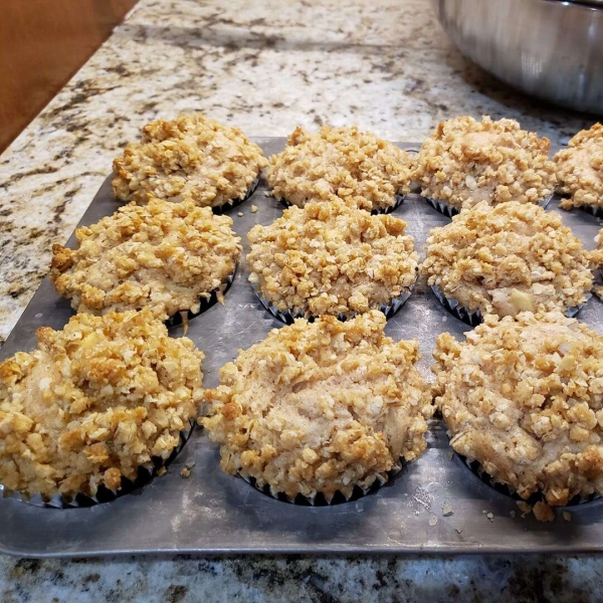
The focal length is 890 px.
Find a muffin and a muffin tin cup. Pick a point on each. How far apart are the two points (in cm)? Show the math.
Muffin: pixel (320, 407), depth: about 34.3 cm
Muffin tin cup: pixel (326, 498), depth: about 34.3 cm
Offset across the image: about 3.5 cm
Depth offset = 34.3 - 34.3 = 0.0 cm
Distance = sqrt(offset across the image^2 + depth offset^2) = sqrt(3.5^2 + 0.0^2) = 3.5 cm
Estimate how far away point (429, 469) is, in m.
0.35
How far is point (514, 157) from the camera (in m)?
0.46
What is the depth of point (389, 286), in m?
0.41
